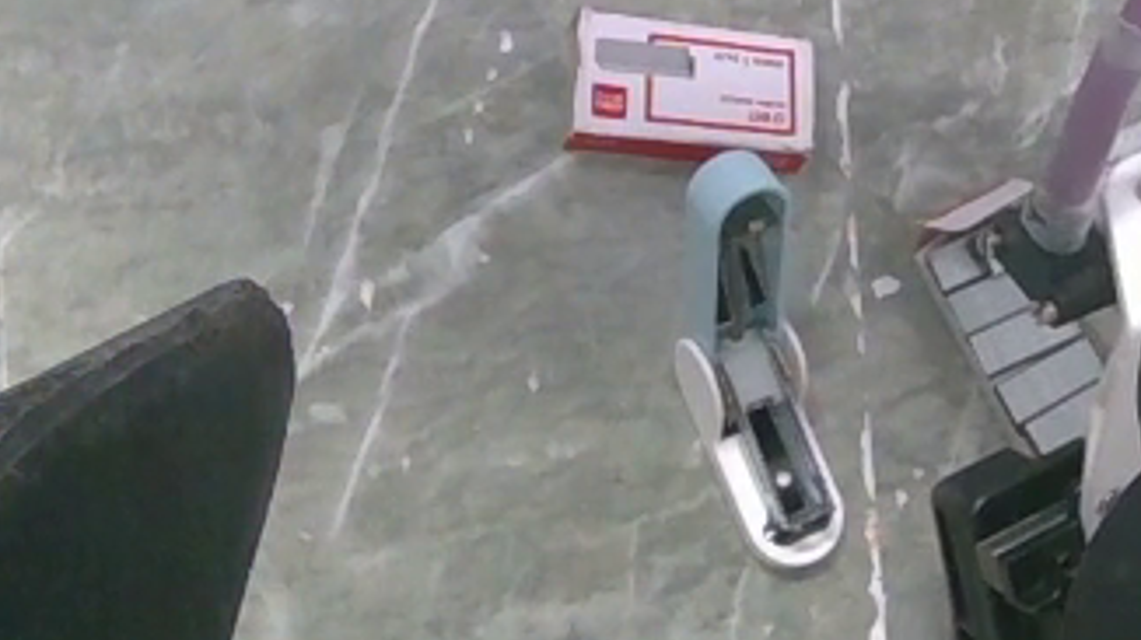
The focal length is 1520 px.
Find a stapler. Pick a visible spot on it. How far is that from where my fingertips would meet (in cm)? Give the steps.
Where the fingertips would meet: at (707, 320), depth ≈ 14.9 cm
Stapler: at (736, 358), depth ≈ 39.7 cm
Forward = object depth - fingertip depth = 39.7 - 14.9 = 24.8 cm
Right of the fingertips ≈ -0.3 cm
Down from the fingertips ≈ 3.9 cm
Total distance = √(forward² + right² + down²) = √(24.8² + (-0.3)² + 3.9²) = 25.1 cm
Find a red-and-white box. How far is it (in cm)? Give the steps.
Position in the image: (694, 89)
Edge pixels: (577, 79), (813, 103)
Size in pixels = √((813 - 577)² + (103 - 79)²) = 237 px
Physical size ≈ 6.7 cm
Distance = focal length · physical size / size in pixels = 1520 · 6.7 / 237 = 43.0 cm
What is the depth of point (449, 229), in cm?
40.7
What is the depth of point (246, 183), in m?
0.396
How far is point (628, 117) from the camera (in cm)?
41.7
